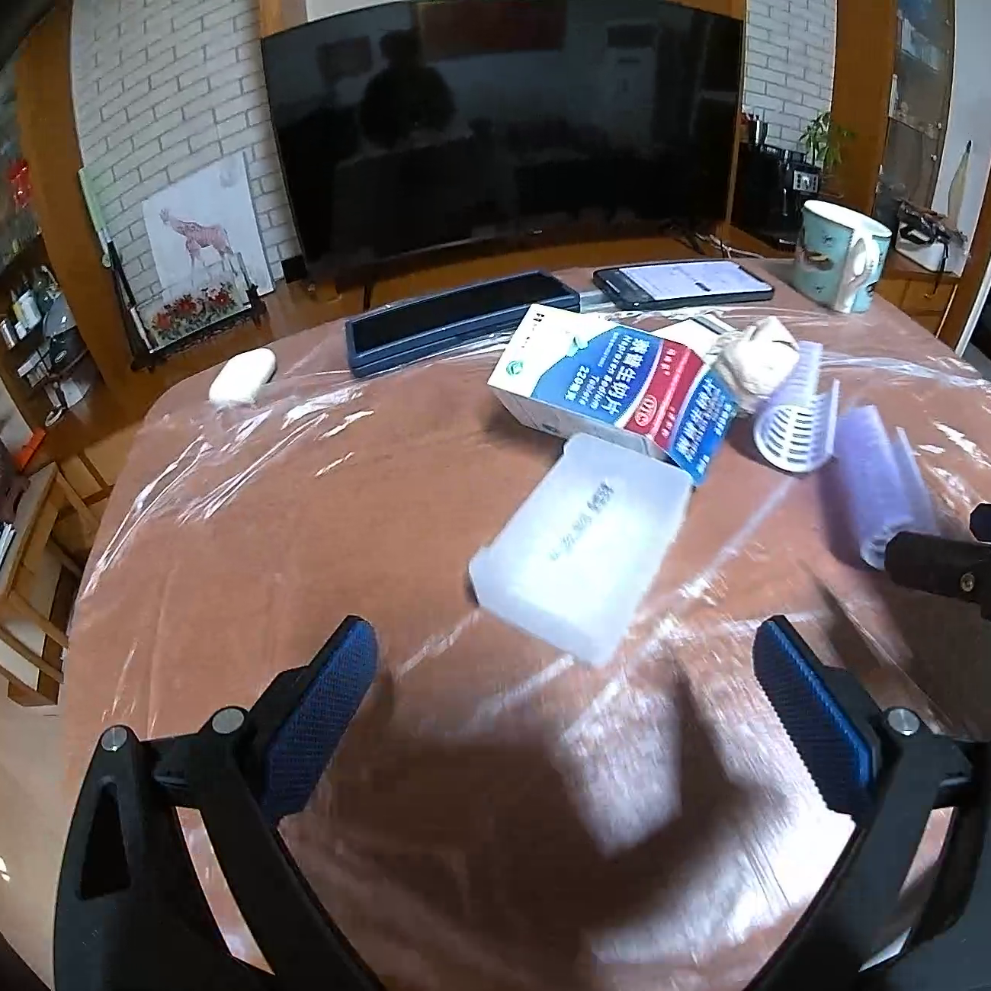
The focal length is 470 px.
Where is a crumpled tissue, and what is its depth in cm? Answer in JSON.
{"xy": [758, 359], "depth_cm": 18.9}
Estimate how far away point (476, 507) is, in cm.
20.4
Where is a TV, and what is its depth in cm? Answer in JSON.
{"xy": [507, 123], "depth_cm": 87.1}
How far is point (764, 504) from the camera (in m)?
0.20
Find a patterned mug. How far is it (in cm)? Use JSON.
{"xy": [842, 256], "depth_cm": 30.0}
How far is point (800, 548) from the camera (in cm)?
18.5
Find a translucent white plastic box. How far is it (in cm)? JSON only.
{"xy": [579, 546], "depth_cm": 16.0}
